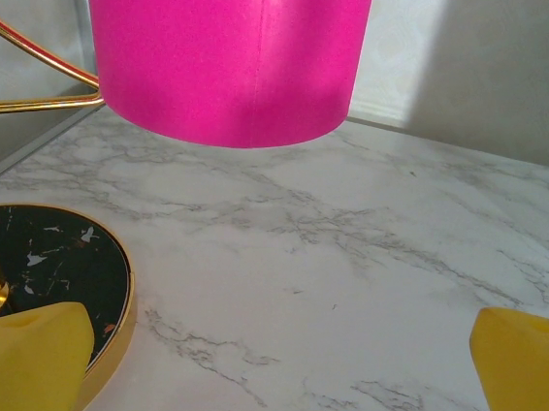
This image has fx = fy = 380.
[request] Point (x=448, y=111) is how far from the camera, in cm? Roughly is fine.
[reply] 45
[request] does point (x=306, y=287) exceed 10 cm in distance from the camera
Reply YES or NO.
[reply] YES
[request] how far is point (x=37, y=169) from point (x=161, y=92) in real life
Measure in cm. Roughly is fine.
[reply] 27
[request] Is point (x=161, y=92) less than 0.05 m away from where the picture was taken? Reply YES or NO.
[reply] NO
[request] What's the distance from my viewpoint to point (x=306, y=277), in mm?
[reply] 255
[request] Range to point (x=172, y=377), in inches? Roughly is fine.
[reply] 8
